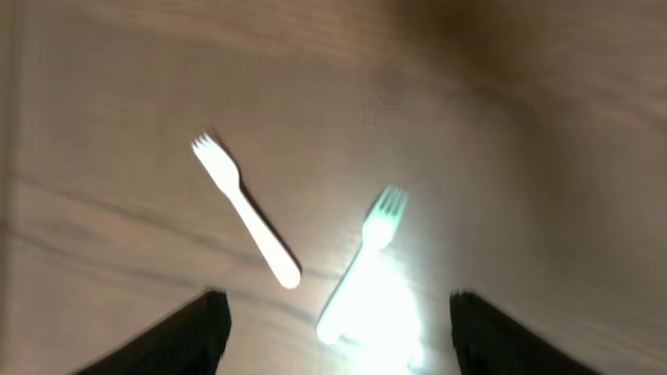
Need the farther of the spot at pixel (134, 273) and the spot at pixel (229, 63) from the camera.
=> spot at pixel (134, 273)
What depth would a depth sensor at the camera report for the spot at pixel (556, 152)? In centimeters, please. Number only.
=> 26.8
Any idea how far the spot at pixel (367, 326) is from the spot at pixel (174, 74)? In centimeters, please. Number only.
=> 30.2
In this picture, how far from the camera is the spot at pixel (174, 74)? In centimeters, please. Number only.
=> 32.3
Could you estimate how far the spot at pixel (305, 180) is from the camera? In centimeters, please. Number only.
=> 31.0
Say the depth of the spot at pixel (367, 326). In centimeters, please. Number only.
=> 31.7
